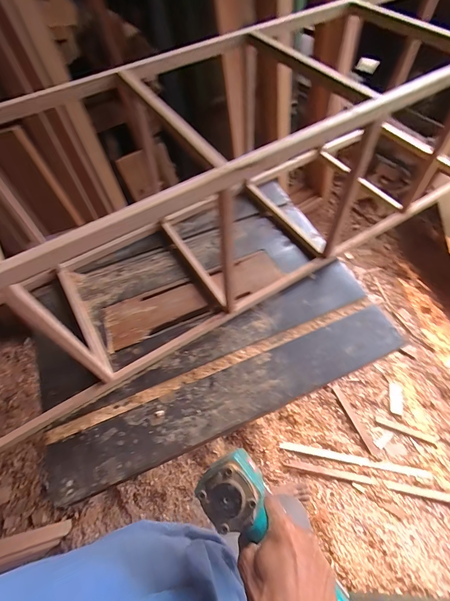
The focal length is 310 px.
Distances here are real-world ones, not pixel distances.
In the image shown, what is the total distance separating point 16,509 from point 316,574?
1338mm

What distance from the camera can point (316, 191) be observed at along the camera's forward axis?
6.357 ft

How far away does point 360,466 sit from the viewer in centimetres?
116.2

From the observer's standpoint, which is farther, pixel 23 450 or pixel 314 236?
pixel 23 450

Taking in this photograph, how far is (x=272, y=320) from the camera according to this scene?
0.734 m

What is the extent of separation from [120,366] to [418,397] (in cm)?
124.7

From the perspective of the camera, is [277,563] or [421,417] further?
[421,417]

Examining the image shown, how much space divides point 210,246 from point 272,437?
80.4 cm

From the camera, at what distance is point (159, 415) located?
627 millimetres

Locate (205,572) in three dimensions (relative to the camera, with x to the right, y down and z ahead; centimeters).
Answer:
(-2.4, 32.5, 37.1)

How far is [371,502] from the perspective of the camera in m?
1.084

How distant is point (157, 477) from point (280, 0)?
6.192 ft

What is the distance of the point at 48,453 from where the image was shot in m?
0.600

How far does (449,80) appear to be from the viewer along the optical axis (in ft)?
1.728

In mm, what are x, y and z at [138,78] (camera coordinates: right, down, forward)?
(-168, -430, 599)

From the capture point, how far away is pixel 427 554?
0.974m

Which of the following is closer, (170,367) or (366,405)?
(170,367)

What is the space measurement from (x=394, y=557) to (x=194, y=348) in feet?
3.059

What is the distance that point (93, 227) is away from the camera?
0.359 m

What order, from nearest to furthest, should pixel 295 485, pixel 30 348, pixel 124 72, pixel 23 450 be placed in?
1. pixel 124 72
2. pixel 295 485
3. pixel 23 450
4. pixel 30 348

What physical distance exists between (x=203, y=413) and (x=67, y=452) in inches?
10.64

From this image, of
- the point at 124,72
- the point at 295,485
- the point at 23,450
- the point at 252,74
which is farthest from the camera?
the point at 23,450

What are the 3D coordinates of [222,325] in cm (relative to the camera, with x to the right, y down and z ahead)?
(-0.7, 6.0, 72.8)
